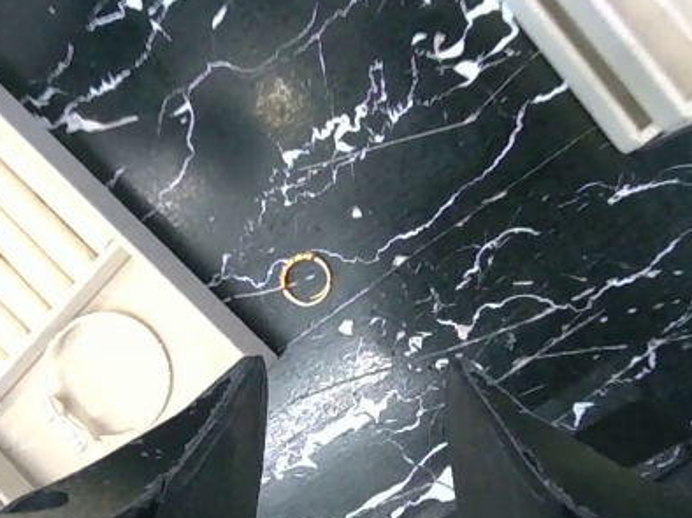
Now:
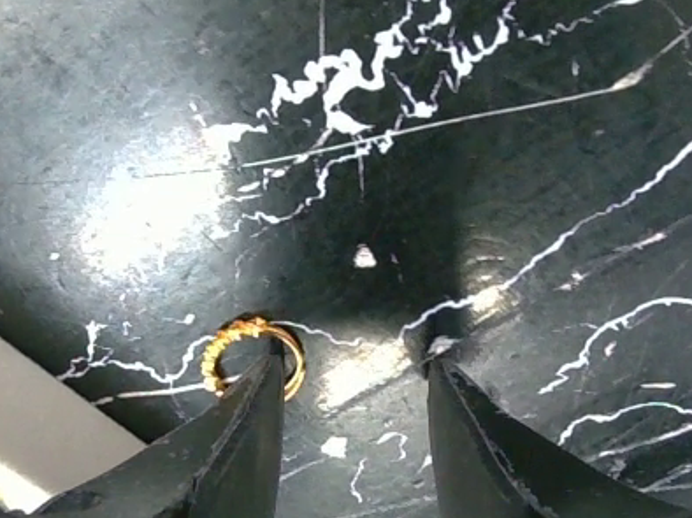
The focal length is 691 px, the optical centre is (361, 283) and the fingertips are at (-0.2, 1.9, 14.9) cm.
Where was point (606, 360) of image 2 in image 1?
[490, 267]
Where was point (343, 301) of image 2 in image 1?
[347, 236]
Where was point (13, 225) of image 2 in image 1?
[195, 203]
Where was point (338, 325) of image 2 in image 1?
[345, 251]
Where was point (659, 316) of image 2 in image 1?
[513, 239]
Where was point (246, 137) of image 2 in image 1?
[300, 156]
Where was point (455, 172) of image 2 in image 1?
[396, 167]
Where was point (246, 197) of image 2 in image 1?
[300, 184]
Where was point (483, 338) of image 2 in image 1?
[420, 255]
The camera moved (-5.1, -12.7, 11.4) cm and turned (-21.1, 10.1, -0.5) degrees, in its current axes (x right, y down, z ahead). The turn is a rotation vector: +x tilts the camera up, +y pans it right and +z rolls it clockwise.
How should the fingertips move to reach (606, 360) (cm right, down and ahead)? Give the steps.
In image 1: (490, 267)
Lens distortion: small
Without the rotation = (490, 267) rotated by (21.1, -10.1, 0.5) degrees = (372, 1)
Parallax in y = 1 - 360 = -359 px
Pixels from centre = 1 - 283 = -282 px
Depth = (focal length × move down - pixels from centre × move ahead) / parallax = (691 × (-12.7) - (-282) × 11.4) / (-359) = (-8775.7 - (-3214.8)) / (-359) = -5560.9 / (-359) = 15.5 cm
Right of the camera = (x - centre x) × depth / focal length = (606 - 361) × 15.5 / 691 = 5.5 cm
Down from the camera = (y - centre y) × depth / focal length = (360 - 283) × 15.5 / 691 = 1.7 cm
Offset = (right, down, depth) - fingertips = (5.5, 1.7, 15.5) - (-0.2, 1.9, 14.9) = (5.7, -0.2, 0.6) cm
Between the fingers? no
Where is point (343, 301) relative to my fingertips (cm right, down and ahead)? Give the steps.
In image 1: (347, 236)
Lens distortion: small
Without the rotation = (347, 236) rotated by (21.1, -10.1, 0.5) degrees = (216, -45)
Parallax in y = -45 - 301 = -346 px
Pixels from centre = -45 - 283 = -328 px
Depth = (focal length × move down - pixels from centre × move ahead) / parallax = (691 × (-12.7) - (-328) × 11.4) / (-346) = (-8775.7 - (-3739.2)) / (-346) = -5036.5 / (-346) = 14.6 cm
Right of the camera = (x - centre x) × depth / focal length = (343 - 361) × 14.6 / 691 = -0.4 cm
Down from the camera = (y - centre y) × depth / focal length = (301 - 283) × 14.6 / 691 = 0.4 cm
Offset = (right, down, depth) - fingertips = (-0.4, 0.4, 14.6) - (-0.2, 1.9, 14.9) = (-0.2, -1.5, -0.3) cm
Between the fingers? maybe
